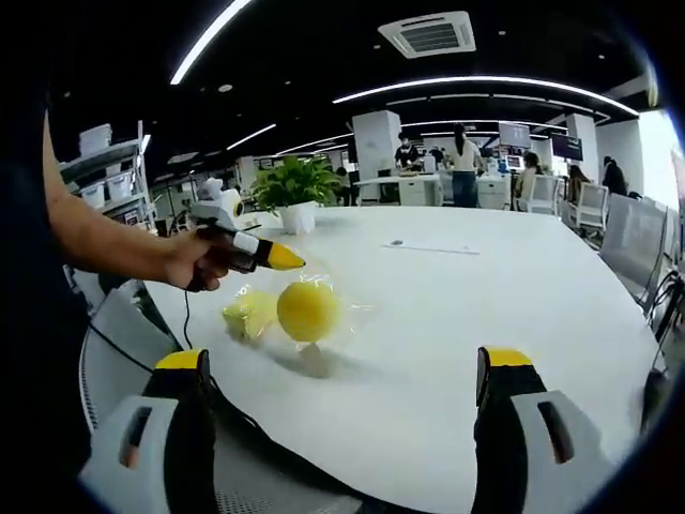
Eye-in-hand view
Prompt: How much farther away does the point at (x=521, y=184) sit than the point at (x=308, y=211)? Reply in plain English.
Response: About 1.11 m.

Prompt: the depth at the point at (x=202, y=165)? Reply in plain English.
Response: Roughly 5.39 m.

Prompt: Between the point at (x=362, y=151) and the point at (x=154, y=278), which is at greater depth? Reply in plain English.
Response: The point at (x=362, y=151) is deeper.

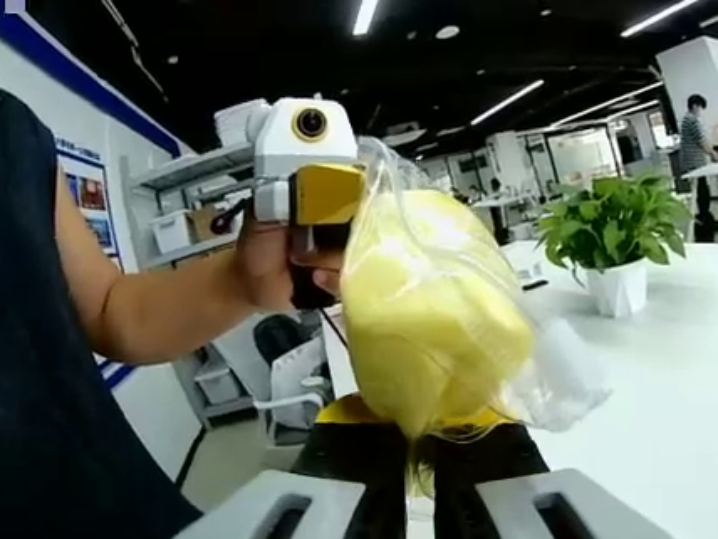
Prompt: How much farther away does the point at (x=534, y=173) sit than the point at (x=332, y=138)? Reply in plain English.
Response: About 5.07 m.

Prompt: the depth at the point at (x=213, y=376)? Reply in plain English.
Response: Roughly 2.38 m.

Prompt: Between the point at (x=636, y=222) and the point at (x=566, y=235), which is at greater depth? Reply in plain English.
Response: The point at (x=566, y=235) is deeper.

